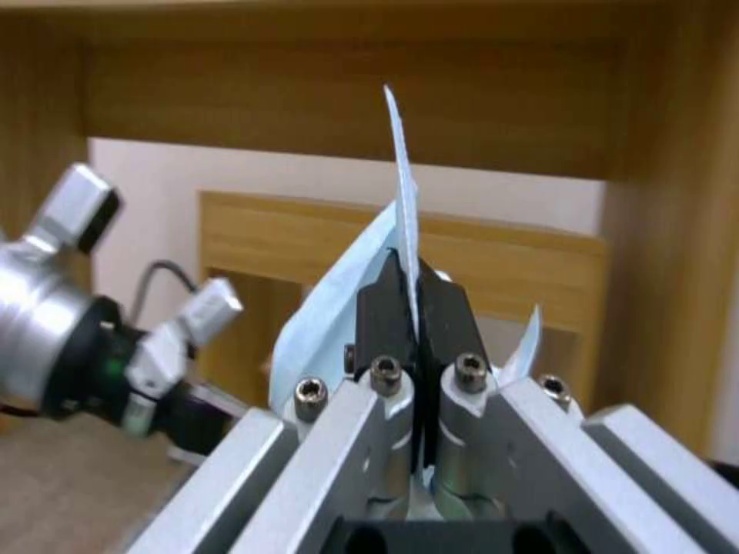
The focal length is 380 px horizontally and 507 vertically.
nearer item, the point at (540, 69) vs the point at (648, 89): point at (648, 89)
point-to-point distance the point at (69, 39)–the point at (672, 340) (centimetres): 127.5
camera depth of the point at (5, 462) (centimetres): 86.3
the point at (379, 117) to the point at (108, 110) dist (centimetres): 71.2
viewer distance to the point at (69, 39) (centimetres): 89.2
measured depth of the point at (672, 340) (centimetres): 45.5
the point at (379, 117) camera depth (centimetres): 79.6
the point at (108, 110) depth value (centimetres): 95.1
